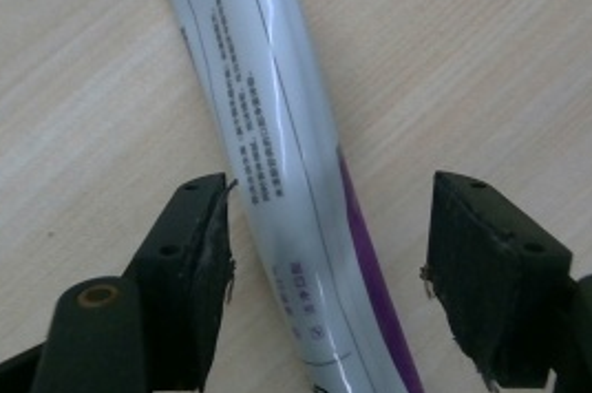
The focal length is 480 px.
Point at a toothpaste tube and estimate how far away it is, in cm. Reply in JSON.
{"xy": [290, 162], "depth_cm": 11.4}
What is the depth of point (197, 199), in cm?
9.0
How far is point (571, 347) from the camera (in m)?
0.066
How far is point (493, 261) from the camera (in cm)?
7.6
